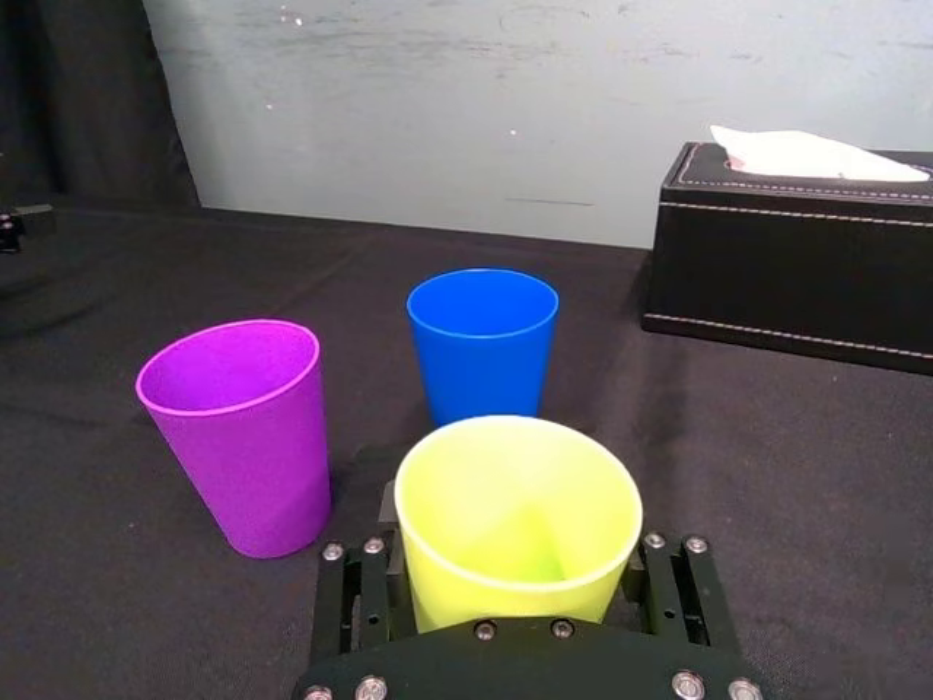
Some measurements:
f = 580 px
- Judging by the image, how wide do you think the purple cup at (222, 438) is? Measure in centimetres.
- 5.5 centimetres.
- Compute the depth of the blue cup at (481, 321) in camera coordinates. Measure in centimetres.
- 27.8 centimetres.
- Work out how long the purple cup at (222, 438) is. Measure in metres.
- 0.092 metres.
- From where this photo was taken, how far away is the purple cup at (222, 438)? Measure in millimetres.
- 185 millimetres.
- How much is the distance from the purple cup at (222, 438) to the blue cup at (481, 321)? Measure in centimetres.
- 13.3 centimetres.
